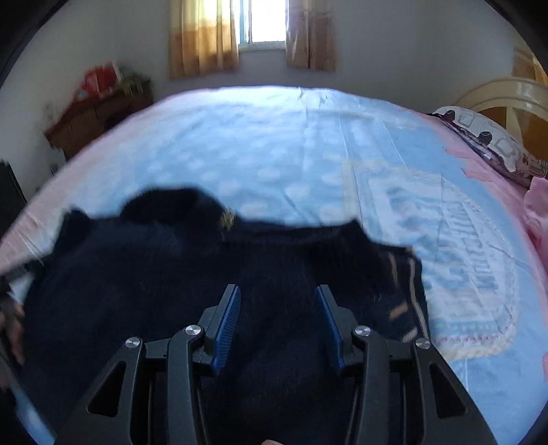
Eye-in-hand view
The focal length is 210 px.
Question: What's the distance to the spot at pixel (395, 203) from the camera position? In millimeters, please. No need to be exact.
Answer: around 242 mm

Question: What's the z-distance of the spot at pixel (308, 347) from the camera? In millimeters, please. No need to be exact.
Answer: around 95 mm

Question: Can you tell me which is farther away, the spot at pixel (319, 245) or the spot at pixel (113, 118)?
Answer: the spot at pixel (113, 118)

